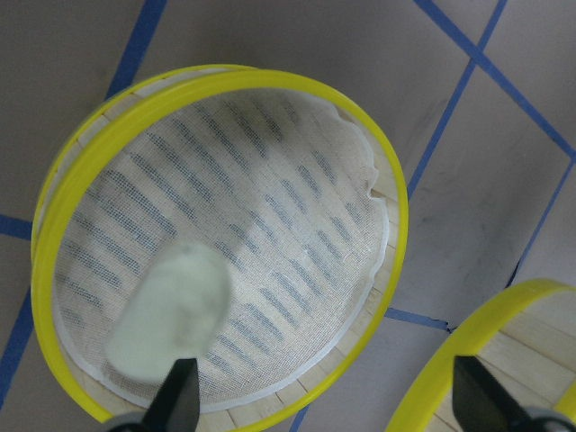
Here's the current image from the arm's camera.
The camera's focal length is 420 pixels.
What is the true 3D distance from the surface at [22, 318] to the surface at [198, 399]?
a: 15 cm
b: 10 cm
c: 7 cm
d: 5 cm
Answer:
a
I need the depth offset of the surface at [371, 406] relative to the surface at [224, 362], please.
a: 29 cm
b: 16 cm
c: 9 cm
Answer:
b
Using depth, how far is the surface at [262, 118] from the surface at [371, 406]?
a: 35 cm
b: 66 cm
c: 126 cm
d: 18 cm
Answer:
a
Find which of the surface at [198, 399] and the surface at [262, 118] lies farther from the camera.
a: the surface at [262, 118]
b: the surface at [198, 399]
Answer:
a
